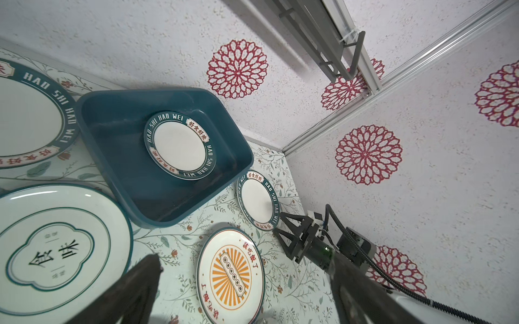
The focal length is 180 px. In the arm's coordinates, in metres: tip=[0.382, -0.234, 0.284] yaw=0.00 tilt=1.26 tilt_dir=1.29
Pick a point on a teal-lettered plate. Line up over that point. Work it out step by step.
Teal-lettered plate: at (177, 141)
Going straight down, the gripper lands at: (113, 302)
Offset right in the picture ≈ 0.017 m
Offset up in the picture ≈ 0.299 m
Picture right, in the arm's axes = (cos(yaw), sin(yaw)) = (cos(0.00), sin(0.00)) = (1.000, 0.000)
Picture up, in the arm's axes = (-sin(yaw), cos(yaw)) = (0.000, 1.000)
Move = offset right × picture right + offset up × picture up = 0.017 × (1.000, 0.000) + 0.299 × (0.000, 1.000) = (0.017, 0.299) m
Goal = tip + move = (0.382, -0.234) + (0.017, 0.299) = (0.399, 0.065) m
Distance to move = √(0.017² + 0.299²) = 0.299 m
Lined up before moving (within 0.02 m)? 0.299 ≥ 0.02, so no
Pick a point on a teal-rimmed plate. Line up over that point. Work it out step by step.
Teal-rimmed plate: at (229, 268)
Going straight down, the gripper lands at: (113, 302)
Offset right in the picture ≈ 0.199 m
Offset up in the picture ≈ 0.062 m
Picture right, in the arm's axes = (cos(yaw), sin(yaw)) = (cos(0.00), sin(0.00)) = (1.000, 0.000)
Picture up, in the arm's axes = (-sin(yaw), cos(yaw)) = (0.000, 1.000)
Move = offset right × picture right + offset up × picture up = 0.199 × (1.000, 0.000) + 0.062 × (0.000, 1.000) = (0.199, 0.062) m
Goal = tip + move = (0.382, -0.234) + (0.199, 0.062) = (0.581, -0.172) m
Distance to move = √(0.199² + 0.062²) = 0.208 m
Lined up before moving (within 0.02 m)? 0.208 ≥ 0.02, so no
